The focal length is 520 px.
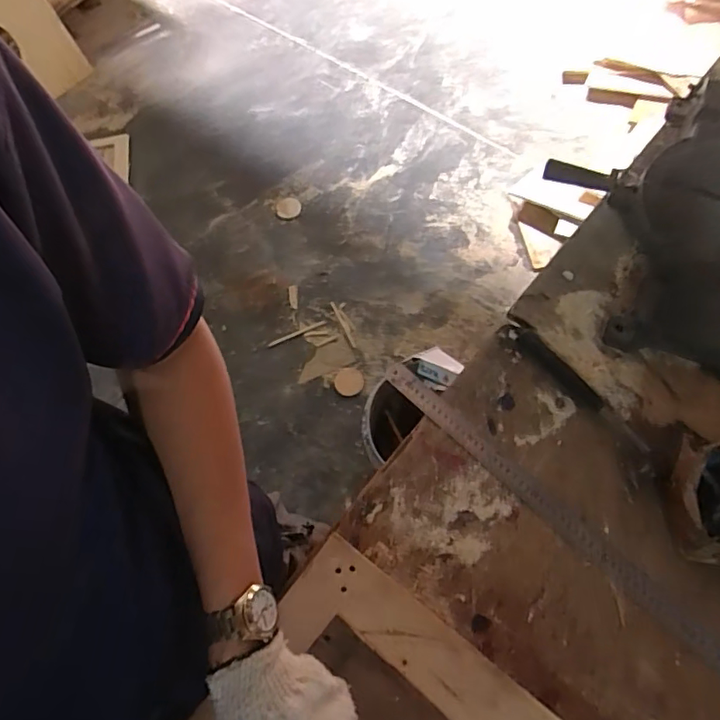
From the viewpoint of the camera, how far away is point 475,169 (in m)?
1.721

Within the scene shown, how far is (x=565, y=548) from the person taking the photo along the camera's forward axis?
23.29 inches

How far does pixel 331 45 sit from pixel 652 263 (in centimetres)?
175.7

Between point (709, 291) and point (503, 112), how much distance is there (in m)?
1.372

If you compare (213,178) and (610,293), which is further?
(213,178)

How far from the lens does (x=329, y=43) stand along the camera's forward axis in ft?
6.577

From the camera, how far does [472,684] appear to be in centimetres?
51.2

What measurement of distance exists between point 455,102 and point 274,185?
0.681 meters

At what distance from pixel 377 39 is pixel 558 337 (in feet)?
5.510

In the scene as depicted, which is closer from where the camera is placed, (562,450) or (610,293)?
(562,450)

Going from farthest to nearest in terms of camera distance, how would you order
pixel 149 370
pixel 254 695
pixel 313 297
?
1. pixel 313 297
2. pixel 149 370
3. pixel 254 695

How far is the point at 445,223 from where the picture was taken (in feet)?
5.482

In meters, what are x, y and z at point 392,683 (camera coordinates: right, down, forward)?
(0.032, 0.316, 0.501)

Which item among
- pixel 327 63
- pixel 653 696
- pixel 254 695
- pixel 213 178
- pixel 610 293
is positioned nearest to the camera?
pixel 254 695

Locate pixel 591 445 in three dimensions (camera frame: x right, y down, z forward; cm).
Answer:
(28.1, 10.4, 63.8)

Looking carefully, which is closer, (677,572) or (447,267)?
(677,572)

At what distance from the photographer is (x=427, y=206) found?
1.708 m

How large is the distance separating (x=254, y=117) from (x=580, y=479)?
1703 millimetres

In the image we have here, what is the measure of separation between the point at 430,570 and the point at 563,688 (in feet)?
0.567

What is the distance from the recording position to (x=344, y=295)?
5.263ft

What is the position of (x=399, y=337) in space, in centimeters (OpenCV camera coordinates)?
(11.4, -6.3, 154.0)

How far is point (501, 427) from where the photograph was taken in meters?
0.650

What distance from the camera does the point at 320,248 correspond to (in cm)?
167.6
